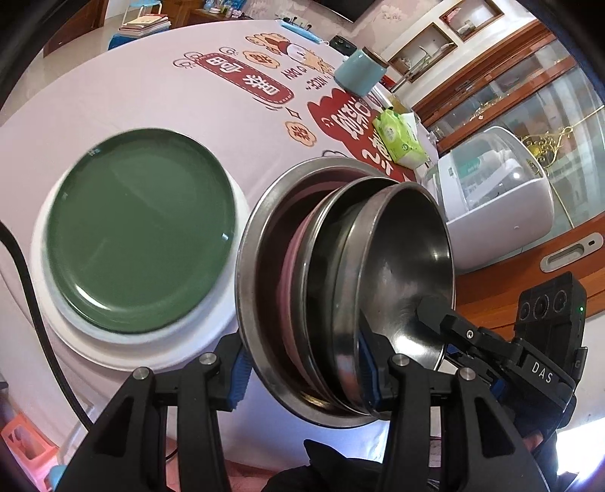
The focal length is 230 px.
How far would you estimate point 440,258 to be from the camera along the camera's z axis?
132mm

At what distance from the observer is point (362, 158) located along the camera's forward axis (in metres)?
0.399

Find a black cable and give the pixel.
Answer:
[23, 280]

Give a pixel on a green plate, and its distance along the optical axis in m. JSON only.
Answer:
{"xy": [140, 231], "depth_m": 0.152}

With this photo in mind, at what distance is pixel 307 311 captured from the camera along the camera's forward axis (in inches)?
3.57

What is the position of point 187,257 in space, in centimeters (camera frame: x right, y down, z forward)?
(-8.8, 0.1, 16.5)

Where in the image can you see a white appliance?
(499,197)

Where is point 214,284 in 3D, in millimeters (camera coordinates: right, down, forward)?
(-66, 21, 168)

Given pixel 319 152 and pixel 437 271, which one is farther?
pixel 319 152

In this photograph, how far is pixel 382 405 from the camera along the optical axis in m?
0.063

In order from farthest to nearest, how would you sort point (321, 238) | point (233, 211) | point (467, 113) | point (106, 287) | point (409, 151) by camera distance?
1. point (467, 113)
2. point (409, 151)
3. point (233, 211)
4. point (106, 287)
5. point (321, 238)

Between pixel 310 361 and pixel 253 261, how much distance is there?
0.046 m

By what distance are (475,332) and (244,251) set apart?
5.28 inches

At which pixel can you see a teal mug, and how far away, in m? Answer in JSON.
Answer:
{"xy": [357, 76], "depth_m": 0.459}

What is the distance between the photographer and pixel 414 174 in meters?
0.512

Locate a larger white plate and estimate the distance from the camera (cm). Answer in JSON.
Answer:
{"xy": [200, 327], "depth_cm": 16.7}

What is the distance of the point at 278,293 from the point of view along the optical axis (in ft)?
0.318

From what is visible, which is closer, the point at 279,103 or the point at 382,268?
the point at 382,268

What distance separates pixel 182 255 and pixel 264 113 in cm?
26.9

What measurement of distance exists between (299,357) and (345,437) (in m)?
0.212

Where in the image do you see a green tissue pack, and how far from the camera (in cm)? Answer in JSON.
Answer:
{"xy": [397, 140], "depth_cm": 43.6}

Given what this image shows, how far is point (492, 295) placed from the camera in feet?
1.073

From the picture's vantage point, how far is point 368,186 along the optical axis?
109mm
